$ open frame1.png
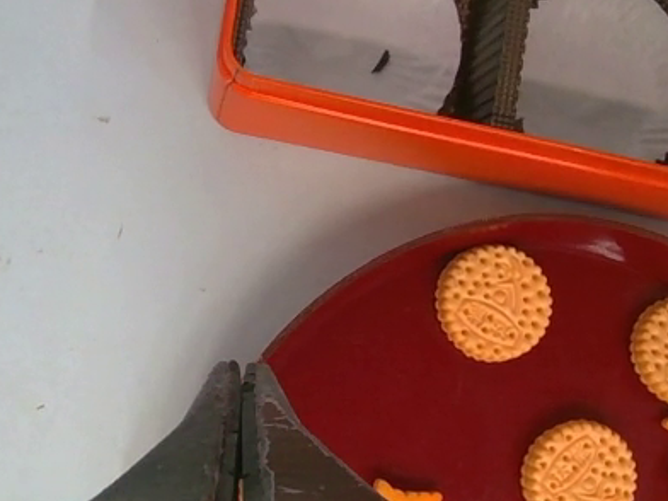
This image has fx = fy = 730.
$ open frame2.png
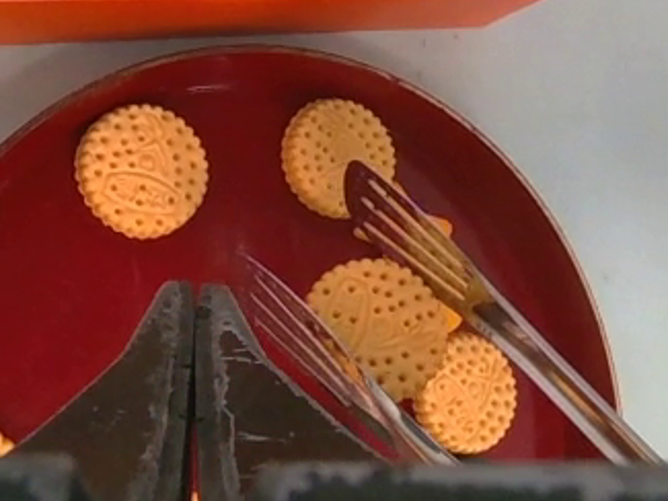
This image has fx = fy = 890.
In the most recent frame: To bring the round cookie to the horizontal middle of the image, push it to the right.
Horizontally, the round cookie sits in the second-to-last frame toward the right.
